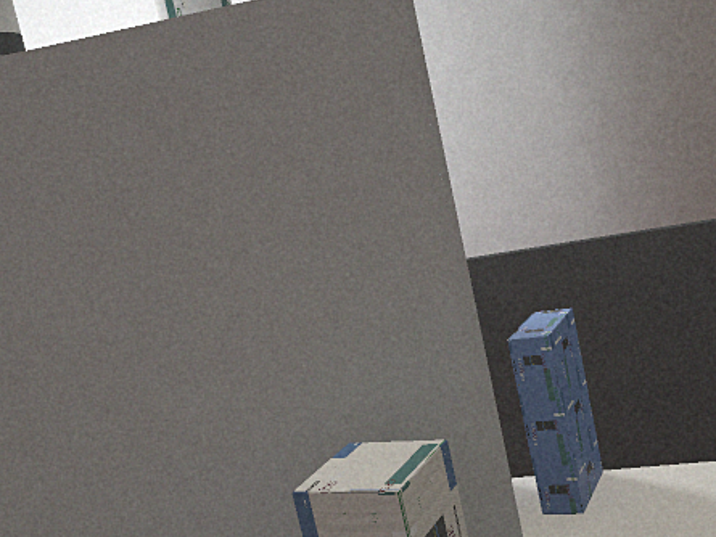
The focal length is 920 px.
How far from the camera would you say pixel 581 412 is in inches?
35.47

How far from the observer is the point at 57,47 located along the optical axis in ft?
2.015

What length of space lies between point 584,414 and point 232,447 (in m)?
0.405

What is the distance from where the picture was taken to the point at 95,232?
0.634m

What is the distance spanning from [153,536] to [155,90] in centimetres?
31.3

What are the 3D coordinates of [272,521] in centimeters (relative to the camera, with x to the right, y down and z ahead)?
(-6.0, 17.9, 66.1)

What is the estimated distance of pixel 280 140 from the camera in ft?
2.012

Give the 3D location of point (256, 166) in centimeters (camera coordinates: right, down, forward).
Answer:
(-6.7, -6.8, 61.7)

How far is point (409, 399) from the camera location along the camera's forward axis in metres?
0.637

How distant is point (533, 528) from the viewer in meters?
0.862

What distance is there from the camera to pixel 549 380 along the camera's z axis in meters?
0.848

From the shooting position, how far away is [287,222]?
0.622 meters

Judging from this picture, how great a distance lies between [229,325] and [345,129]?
0.156 m
